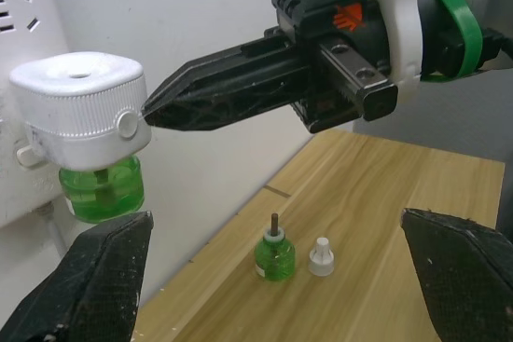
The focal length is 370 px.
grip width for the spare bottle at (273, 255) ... 4.3 centimeters
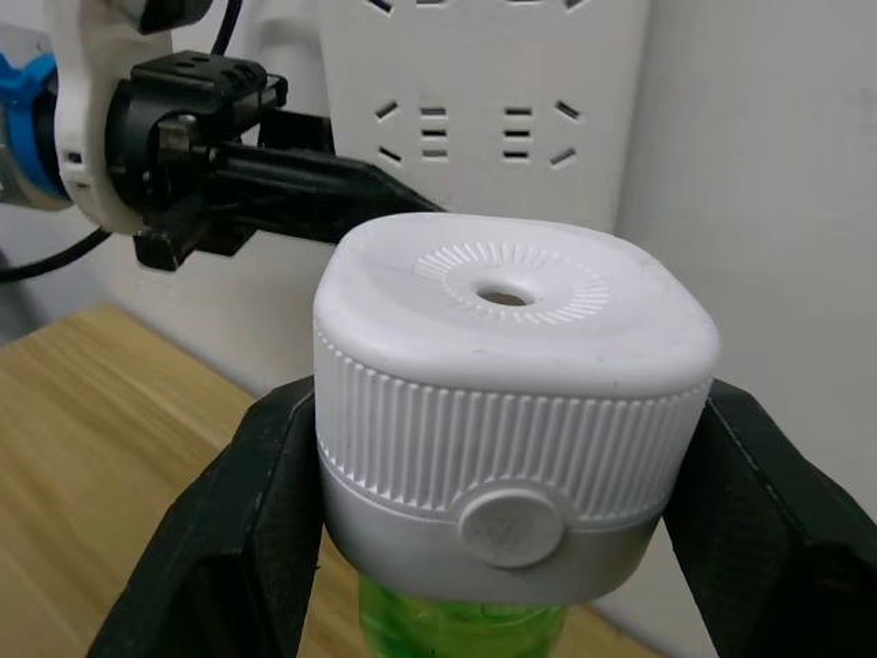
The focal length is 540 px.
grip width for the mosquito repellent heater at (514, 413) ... 5.1 centimeters
